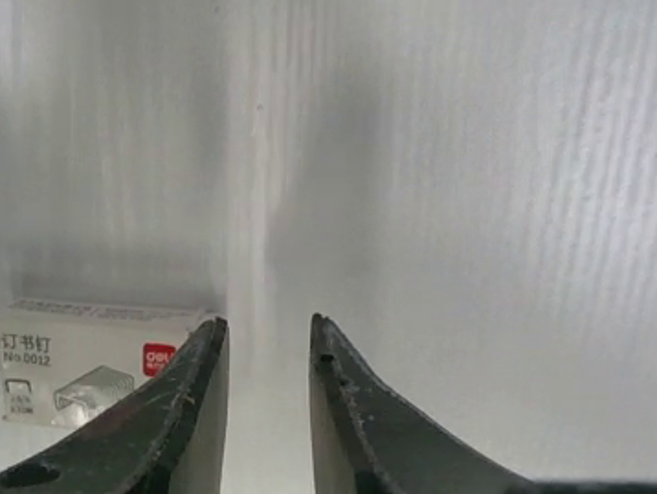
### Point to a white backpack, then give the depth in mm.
not visible

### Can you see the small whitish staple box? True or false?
true

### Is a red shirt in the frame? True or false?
false

